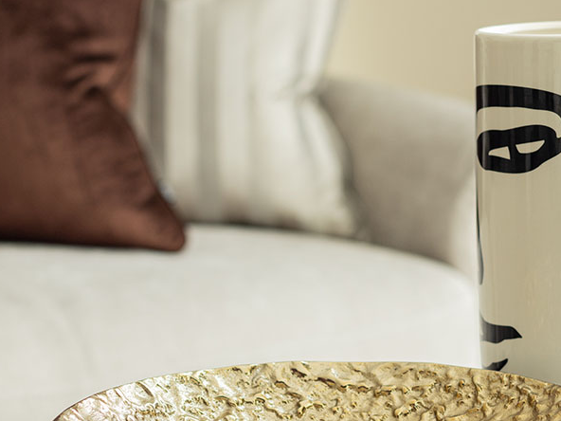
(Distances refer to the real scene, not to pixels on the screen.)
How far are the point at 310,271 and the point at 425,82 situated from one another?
1506mm

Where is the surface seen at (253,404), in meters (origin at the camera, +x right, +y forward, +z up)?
(-0.02, 0.77, -0.12)

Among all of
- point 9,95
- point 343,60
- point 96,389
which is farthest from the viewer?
point 343,60

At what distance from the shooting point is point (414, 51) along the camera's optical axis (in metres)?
2.95

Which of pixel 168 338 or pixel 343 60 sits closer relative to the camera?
pixel 168 338

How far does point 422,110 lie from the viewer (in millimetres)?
1735

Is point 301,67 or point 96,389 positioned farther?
point 301,67

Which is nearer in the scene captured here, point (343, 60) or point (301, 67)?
point (301, 67)

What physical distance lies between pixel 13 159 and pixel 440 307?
0.58 meters

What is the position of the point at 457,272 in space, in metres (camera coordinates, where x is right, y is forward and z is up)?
(0.23, 1.59, -0.08)

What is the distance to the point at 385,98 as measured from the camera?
1.80 meters

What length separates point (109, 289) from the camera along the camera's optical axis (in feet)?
4.64

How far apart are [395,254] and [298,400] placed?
86 cm

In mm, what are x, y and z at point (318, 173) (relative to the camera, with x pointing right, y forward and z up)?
(56, 1760, 53)

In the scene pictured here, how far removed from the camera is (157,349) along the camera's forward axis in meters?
1.35

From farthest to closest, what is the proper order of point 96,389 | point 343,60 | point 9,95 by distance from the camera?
1. point 343,60
2. point 9,95
3. point 96,389

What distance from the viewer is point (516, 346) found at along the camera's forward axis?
2.55ft

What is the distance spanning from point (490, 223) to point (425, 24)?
216cm

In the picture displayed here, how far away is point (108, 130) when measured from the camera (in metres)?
1.62

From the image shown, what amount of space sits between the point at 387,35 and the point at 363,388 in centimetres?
233

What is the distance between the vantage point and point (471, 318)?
1.54 meters

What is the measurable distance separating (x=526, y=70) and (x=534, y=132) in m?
0.04

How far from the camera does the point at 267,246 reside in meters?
1.63
